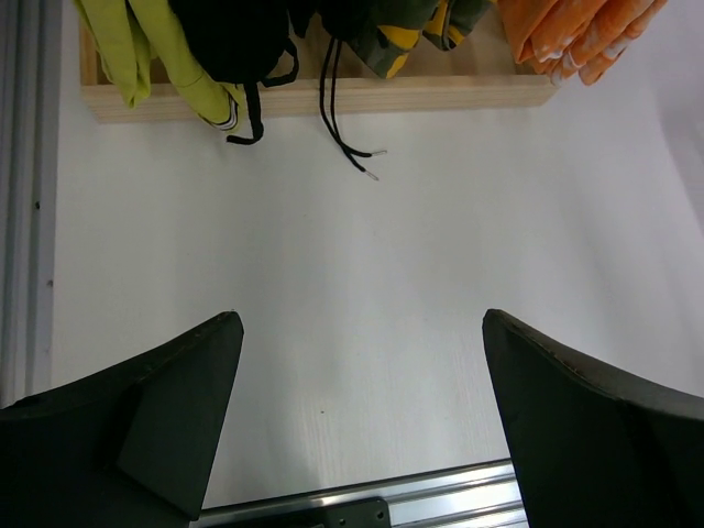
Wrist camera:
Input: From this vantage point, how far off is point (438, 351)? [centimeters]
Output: I'd estimate 50.0 cm.
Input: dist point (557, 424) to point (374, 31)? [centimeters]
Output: Looks like 39.5 cm.
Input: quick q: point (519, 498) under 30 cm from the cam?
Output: No
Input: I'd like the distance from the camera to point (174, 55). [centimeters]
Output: Approximately 31.1 cm.
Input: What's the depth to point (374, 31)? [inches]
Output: Looks like 15.6 in.
